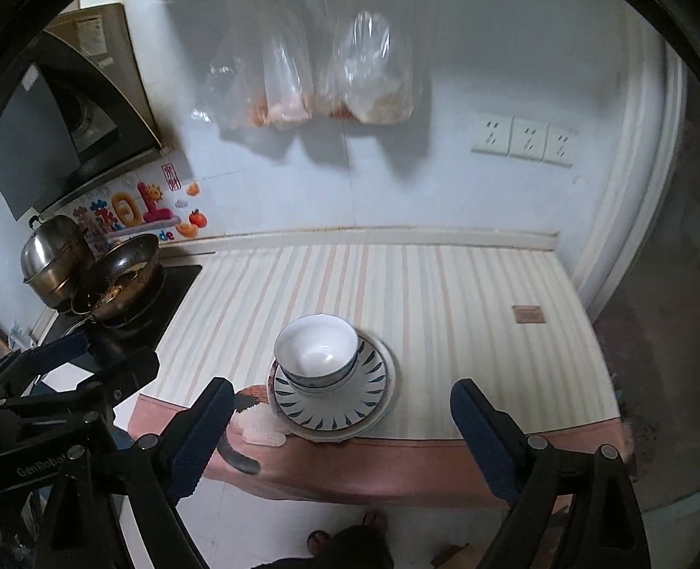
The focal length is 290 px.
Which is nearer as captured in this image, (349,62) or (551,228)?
(349,62)

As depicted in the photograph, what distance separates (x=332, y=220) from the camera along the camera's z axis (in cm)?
75.0

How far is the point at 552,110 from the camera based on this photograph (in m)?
0.435

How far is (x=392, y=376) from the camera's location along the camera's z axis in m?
0.472

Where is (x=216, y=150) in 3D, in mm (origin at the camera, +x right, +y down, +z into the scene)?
(-327, -338, 610)

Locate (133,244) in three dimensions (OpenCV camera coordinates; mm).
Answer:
(-667, -135, 711)

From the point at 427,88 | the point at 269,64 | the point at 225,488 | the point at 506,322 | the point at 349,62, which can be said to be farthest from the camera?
the point at 225,488

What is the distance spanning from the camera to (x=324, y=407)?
45.1 cm

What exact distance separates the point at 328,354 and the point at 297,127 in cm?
48.1

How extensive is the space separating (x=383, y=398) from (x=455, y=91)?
601mm

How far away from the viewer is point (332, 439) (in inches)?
15.83

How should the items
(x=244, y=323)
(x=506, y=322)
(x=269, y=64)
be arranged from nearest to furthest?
(x=269, y=64) → (x=506, y=322) → (x=244, y=323)

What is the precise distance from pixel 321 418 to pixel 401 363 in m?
0.181

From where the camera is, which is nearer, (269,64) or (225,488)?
(269,64)

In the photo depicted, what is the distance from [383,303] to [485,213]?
359 millimetres

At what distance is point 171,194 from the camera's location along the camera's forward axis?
709mm

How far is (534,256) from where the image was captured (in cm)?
68.4

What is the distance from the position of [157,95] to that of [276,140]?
0.351 meters

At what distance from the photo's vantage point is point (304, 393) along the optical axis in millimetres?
455

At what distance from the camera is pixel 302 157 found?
2.038ft

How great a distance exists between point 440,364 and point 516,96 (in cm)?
58.1

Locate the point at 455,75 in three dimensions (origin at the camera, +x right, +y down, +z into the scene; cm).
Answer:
(21.3, -42.0, 43.9)

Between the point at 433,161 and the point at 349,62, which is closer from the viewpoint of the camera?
the point at 349,62
